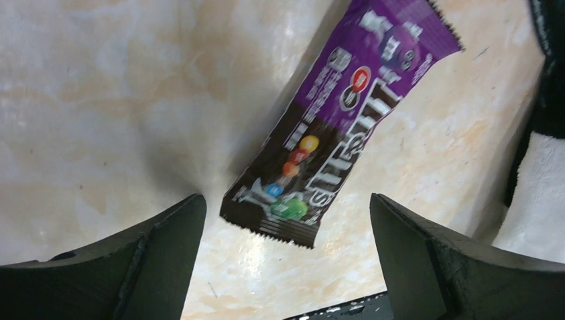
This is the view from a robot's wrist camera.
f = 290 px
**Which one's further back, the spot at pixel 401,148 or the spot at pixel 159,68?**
the spot at pixel 401,148

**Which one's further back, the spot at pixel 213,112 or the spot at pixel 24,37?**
the spot at pixel 213,112

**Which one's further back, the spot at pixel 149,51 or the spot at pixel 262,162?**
the spot at pixel 262,162

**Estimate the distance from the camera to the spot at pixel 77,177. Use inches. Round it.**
about 5 in

